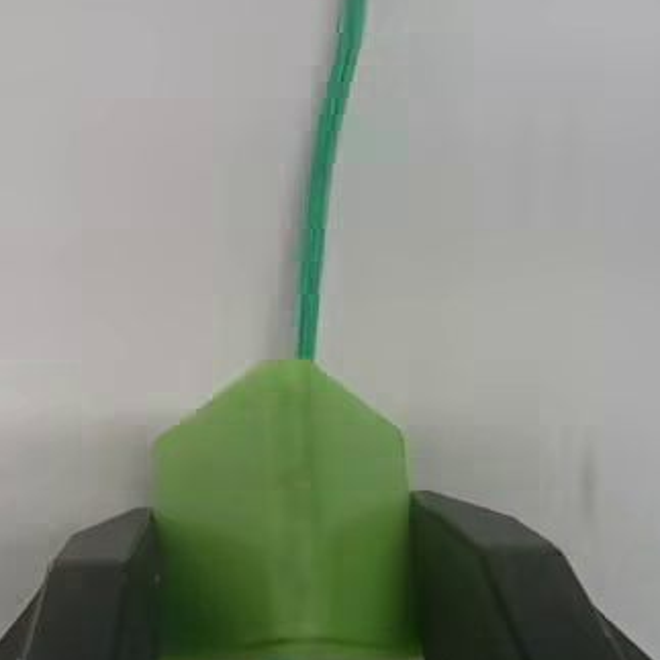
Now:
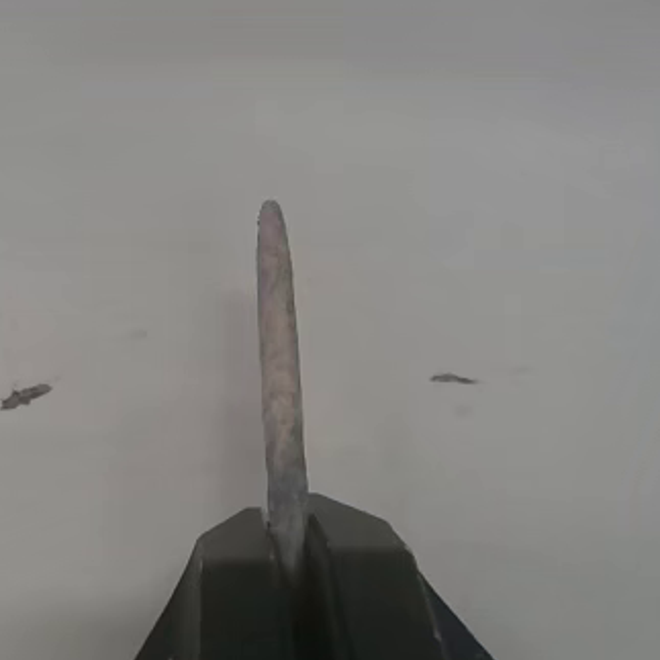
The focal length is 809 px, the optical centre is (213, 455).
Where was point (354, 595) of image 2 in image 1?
on the gripper
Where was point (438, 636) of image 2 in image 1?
on the gripper
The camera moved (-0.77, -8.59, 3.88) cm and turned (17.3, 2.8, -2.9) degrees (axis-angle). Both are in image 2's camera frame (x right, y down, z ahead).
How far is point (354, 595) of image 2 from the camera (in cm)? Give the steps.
Same point in image 1: it moves with the camera, so can't triangulate
Depth ≈ 7.0 cm
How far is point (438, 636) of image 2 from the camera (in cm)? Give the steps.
Same point in image 1: it moves with the camera, so can't triangulate
Depth ≈ 6.8 cm
